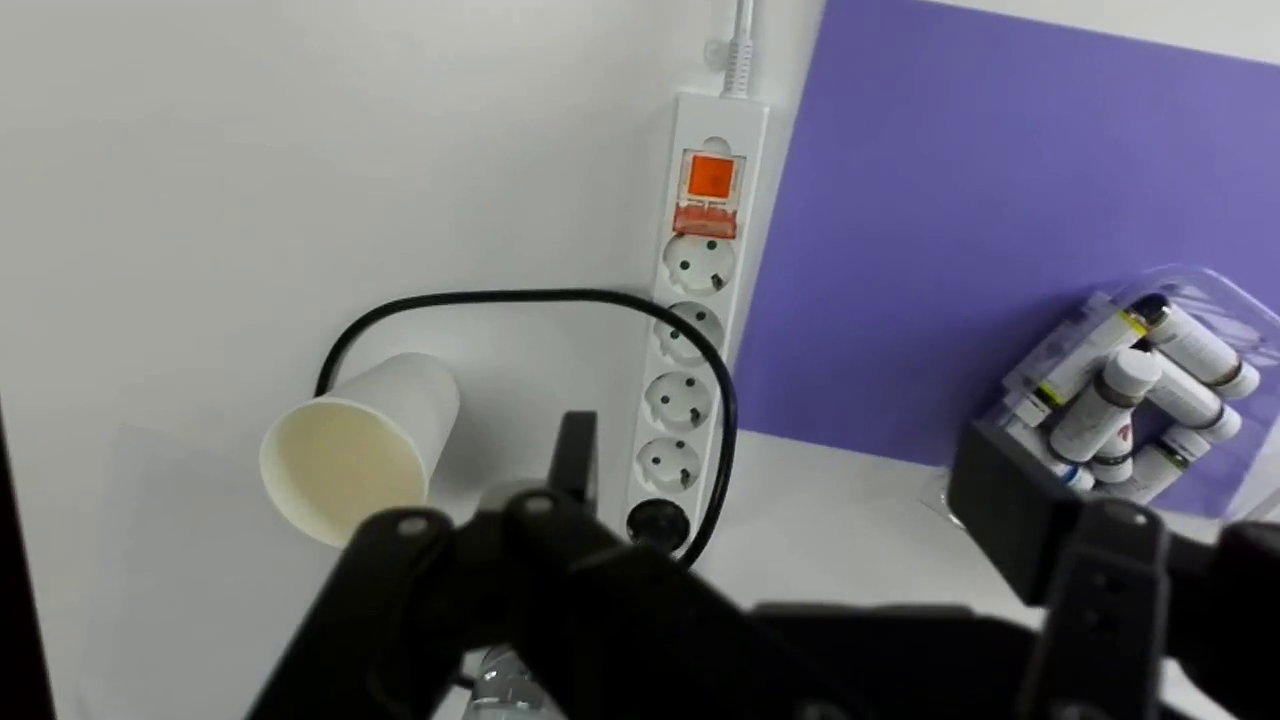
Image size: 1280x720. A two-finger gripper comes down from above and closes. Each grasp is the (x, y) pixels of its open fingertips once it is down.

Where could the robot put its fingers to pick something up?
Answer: [[308, 382], [433, 485]]

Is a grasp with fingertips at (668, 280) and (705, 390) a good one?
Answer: No

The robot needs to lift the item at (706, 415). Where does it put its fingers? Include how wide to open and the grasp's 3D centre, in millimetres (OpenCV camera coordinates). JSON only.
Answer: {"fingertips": [[630, 333], [743, 340]], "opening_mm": 69, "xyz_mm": [27, -16, 446]}

